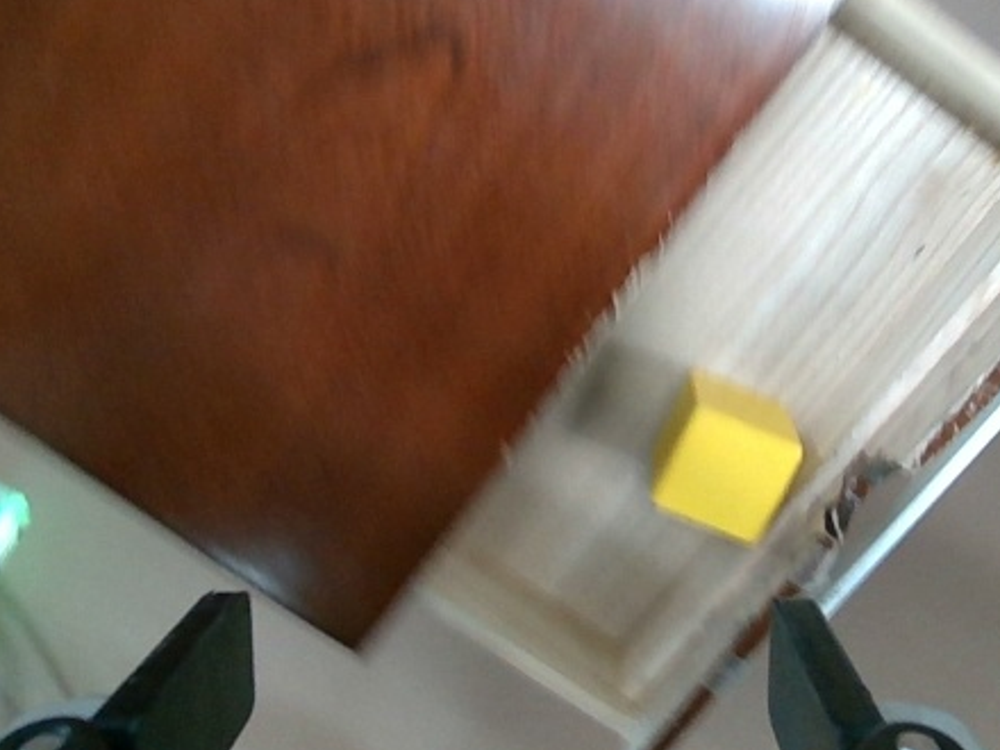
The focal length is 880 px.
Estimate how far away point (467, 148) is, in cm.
30.4
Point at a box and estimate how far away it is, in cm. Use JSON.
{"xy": [332, 119], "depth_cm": 30.7}
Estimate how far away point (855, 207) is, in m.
0.382
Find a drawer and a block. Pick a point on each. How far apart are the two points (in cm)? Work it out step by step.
Drawer: pixel (857, 228), depth ≈ 38.4 cm
Block: pixel (723, 453), depth ≈ 36.0 cm
Offset in the image plane ≈ 11.3 cm
Depth offset = 38.4 − 36.0 = 2.4 cm
Straight-line distance = √(offset in the image plane² + depth offset²) = √(11.3² + 2.4²) = 11.6 cm
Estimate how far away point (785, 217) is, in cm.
38.6
